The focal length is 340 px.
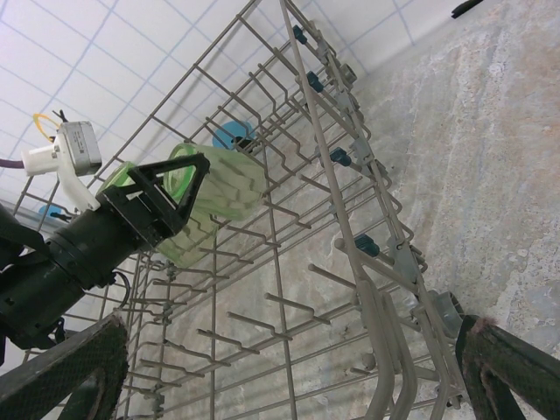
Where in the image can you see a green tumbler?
(234,199)

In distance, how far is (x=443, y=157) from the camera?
327 millimetres

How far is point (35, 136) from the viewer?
618 millimetres

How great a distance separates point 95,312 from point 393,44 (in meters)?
0.784

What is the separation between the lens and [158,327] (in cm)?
55.2

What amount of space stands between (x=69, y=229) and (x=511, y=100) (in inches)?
15.92

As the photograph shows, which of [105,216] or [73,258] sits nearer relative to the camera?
[73,258]

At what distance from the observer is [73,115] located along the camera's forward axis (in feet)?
1.891

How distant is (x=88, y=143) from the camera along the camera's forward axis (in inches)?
11.80

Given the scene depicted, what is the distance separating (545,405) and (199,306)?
47.9cm

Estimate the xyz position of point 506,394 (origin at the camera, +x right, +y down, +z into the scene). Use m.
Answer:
(0.053, 0.043, 0.080)

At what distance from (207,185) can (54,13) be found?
31.0cm

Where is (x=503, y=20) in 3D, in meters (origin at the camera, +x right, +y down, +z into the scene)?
(0.226, -0.195, 0.348)

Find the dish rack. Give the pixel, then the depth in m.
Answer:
[339, 157], 0.257 m

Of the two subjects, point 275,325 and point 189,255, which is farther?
point 189,255

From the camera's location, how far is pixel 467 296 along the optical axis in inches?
10.27

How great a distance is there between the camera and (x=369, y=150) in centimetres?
28.4

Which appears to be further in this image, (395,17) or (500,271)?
(395,17)

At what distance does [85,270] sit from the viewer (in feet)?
0.933
